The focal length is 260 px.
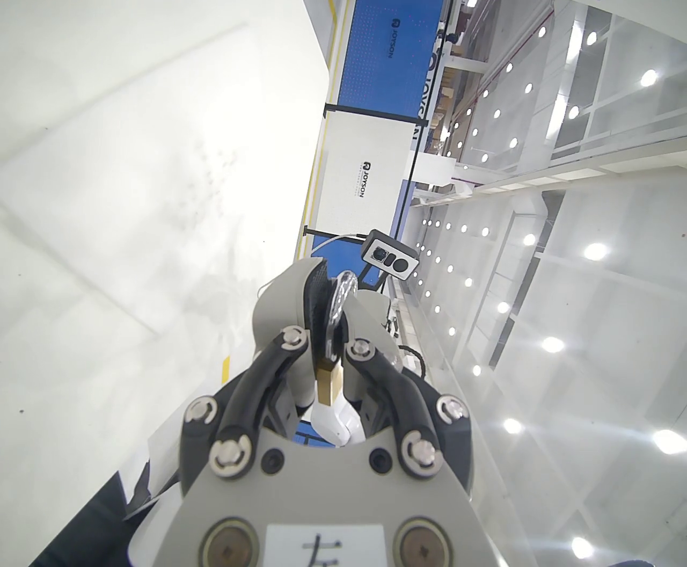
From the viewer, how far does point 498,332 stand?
6.566 m

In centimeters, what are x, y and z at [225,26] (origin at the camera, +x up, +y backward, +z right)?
(24.5, -22.7, -10.4)

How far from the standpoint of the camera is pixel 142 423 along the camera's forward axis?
28.1 centimetres

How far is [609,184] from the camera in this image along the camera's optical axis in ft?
15.153

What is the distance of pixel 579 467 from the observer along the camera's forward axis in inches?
169.70

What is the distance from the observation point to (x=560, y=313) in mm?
5346

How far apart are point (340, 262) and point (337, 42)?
234.0 centimetres

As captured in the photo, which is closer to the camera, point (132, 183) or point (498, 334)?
point (132, 183)

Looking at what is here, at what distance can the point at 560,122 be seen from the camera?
17.803 ft

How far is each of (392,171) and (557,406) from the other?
5838mm

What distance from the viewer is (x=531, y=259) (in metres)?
6.278

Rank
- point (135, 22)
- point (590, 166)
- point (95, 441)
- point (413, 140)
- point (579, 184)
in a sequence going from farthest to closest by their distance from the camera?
point (579, 184) → point (590, 166) → point (413, 140) → point (95, 441) → point (135, 22)

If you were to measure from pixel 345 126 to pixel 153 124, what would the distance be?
308.4 cm

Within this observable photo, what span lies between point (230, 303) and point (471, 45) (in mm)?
10717

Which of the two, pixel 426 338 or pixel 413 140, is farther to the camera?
pixel 426 338

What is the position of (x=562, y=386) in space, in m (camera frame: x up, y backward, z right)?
(-2.107, -4.953, 4.650)

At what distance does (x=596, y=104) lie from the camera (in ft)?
15.100

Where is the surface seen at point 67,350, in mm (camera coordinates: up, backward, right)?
(-49, -174, -194)

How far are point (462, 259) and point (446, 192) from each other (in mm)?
2437

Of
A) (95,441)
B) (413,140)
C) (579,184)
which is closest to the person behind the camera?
(95,441)

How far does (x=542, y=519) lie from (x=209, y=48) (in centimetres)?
796.8

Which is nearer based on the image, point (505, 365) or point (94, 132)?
point (94, 132)

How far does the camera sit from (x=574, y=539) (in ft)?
13.078
